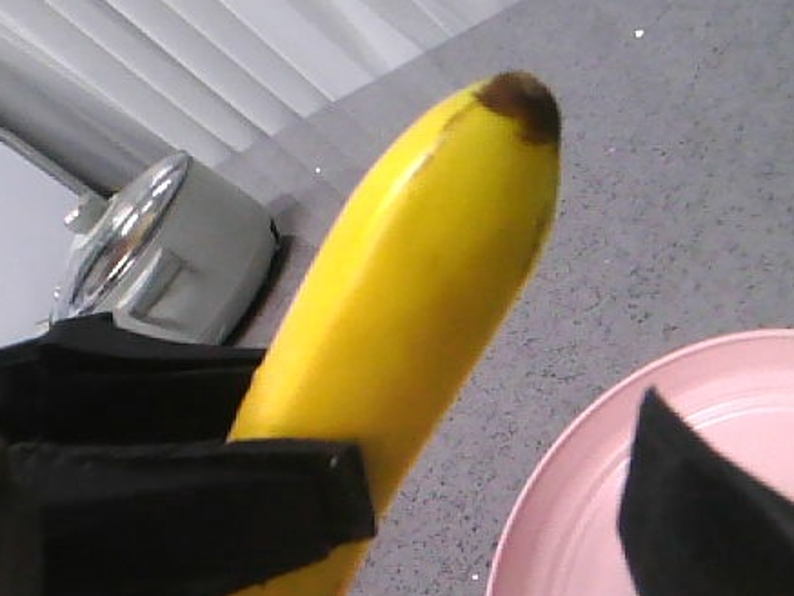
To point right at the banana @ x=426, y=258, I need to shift 18 millimeters to the right and 15 millimeters up.
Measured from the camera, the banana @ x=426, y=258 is 156 millimeters away.
